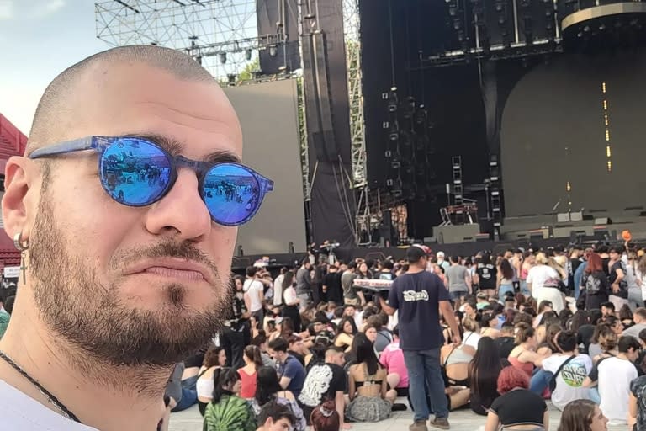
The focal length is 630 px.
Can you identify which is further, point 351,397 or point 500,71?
point 500,71

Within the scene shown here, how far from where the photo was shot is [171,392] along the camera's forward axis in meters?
4.86

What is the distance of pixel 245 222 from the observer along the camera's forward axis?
3.77 feet

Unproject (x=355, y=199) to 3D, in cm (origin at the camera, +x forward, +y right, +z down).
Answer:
(1823, 94, -45)

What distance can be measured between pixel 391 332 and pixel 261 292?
2636mm

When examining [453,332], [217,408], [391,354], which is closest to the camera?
[217,408]

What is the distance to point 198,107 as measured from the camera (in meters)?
1.06

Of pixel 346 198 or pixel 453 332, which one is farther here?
pixel 346 198

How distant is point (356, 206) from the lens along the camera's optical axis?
1828 centimetres

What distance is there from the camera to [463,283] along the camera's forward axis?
10.6 metres

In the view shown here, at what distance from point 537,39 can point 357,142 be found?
307 inches

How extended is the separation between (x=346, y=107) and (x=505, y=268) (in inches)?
359

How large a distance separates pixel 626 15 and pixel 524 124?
272 inches

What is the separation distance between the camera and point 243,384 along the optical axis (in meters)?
5.70

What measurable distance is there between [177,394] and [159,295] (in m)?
4.52

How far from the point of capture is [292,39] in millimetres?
20703

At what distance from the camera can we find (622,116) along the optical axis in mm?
23906

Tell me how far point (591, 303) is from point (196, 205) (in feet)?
28.9

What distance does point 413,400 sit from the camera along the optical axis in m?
5.38

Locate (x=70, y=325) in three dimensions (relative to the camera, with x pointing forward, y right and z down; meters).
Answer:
(0.90, -0.36, 0.16)

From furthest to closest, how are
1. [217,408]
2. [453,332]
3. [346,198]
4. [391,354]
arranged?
[346,198], [391,354], [453,332], [217,408]

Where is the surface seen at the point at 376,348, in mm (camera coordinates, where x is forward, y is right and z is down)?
(7512, 637, 1590)

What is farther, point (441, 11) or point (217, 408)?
point (441, 11)
